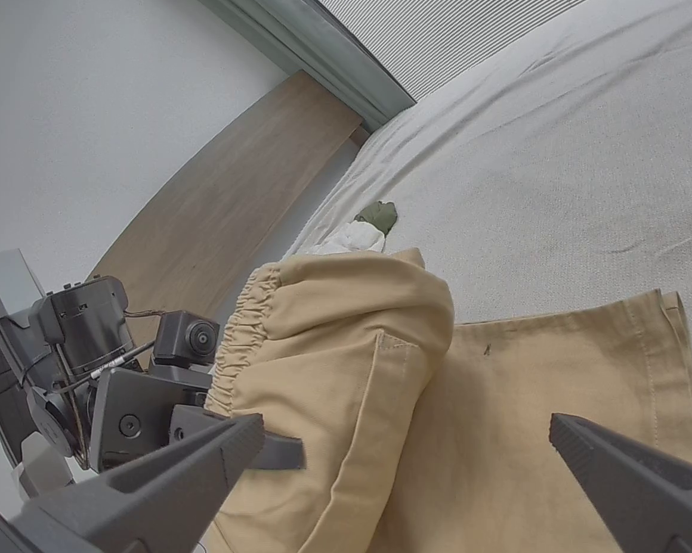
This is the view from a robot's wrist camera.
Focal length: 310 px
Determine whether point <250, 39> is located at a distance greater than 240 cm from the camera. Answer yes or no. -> No
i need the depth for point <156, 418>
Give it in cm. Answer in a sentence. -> The distance from the camera to point <156, 418> comes out to 14.2 cm.
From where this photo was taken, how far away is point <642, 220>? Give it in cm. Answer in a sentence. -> As far as I can tell, point <642, 220> is 15.5 cm from the camera.
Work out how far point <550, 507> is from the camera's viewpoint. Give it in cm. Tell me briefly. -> The distance from the camera to point <550, 507> is 12.0 cm.
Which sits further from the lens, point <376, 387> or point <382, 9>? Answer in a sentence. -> As for point <382, 9> and point <376, 387>, the farther away is point <382, 9>.
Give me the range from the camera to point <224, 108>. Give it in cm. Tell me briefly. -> Point <224, 108> appears at a camera distance of 117.0 cm.
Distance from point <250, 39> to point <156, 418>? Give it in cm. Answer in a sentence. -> A straight line from point <156, 418> to point <250, 39> would be 165.5 cm long.
